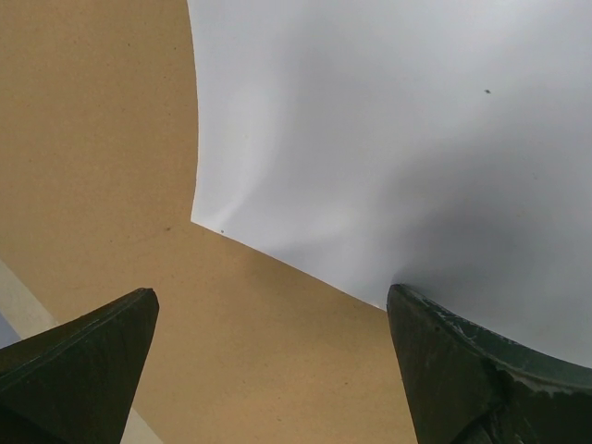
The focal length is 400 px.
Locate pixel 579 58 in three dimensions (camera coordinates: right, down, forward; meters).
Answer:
(0.071, -0.041, 0.100)

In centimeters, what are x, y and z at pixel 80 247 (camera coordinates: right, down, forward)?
(-12.6, 1.5, 23.0)

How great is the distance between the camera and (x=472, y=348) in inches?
3.36

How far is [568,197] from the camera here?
11.3 centimetres

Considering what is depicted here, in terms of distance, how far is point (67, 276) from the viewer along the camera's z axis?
24.9cm

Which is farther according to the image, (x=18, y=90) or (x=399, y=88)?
(x=18, y=90)

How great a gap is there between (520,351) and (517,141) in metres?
0.060

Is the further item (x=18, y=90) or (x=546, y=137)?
(x=18, y=90)

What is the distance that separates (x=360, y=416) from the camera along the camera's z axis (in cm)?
18.7

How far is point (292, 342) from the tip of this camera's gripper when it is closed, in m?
0.049

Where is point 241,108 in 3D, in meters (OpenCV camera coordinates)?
(-0.020, -0.042, 0.147)

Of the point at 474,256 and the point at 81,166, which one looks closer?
the point at 474,256

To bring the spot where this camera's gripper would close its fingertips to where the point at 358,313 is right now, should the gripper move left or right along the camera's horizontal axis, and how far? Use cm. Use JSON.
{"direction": "right", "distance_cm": 3.4}

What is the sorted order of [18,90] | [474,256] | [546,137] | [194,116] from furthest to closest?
1. [18,90]
2. [194,116]
3. [474,256]
4. [546,137]

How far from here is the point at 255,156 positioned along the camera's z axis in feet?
0.502

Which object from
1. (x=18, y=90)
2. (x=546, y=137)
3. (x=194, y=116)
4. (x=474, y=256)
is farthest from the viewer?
(x=18, y=90)

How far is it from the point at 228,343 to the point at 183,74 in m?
0.132

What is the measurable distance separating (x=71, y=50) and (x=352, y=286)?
0.157 m

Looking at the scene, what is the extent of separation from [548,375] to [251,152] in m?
0.118

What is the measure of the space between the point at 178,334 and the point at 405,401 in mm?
126

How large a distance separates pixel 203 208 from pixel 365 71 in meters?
0.091

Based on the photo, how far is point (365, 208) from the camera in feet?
0.466

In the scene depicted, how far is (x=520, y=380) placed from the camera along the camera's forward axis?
6.5cm

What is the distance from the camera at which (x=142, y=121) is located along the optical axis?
0.170 metres

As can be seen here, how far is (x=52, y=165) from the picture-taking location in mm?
209

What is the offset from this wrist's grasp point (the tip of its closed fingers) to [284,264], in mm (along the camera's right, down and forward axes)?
(4, -9, 21)

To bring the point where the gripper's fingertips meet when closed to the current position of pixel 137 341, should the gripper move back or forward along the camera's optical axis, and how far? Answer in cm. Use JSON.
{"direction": "back", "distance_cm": 2.2}
